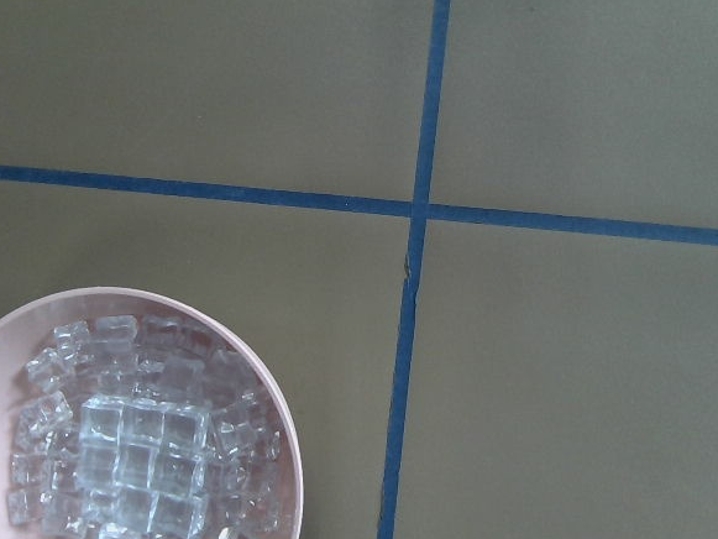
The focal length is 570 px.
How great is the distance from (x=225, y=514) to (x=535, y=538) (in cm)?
19.5

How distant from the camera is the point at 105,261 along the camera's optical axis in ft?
1.26

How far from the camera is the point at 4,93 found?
391 mm

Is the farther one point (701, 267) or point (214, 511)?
point (701, 267)

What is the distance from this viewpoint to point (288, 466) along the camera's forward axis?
0.32m

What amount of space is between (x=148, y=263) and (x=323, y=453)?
0.17 meters

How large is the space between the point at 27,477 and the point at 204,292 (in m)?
0.15

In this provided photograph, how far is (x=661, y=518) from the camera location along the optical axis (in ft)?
1.18

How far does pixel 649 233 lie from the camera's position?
0.36m

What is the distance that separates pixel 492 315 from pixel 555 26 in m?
0.19

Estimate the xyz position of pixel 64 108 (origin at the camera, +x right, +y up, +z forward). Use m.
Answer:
(-0.202, 0.111, 0.388)

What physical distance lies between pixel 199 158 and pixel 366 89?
0.12 metres

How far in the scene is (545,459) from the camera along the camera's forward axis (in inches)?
14.39

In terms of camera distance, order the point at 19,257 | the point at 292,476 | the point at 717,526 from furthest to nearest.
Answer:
1. the point at 19,257
2. the point at 717,526
3. the point at 292,476

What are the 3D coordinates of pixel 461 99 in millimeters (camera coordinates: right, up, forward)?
(66, 110, 371)

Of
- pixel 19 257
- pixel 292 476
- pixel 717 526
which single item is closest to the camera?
pixel 292 476

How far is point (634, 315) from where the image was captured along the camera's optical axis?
364 mm

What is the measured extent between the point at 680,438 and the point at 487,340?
133 millimetres

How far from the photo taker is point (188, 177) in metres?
0.38

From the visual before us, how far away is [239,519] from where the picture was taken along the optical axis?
0.33 meters

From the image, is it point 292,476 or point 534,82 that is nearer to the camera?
point 292,476

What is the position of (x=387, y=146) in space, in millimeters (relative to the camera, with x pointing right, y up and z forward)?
(18, 80, 374)

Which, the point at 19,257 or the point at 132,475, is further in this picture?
the point at 19,257
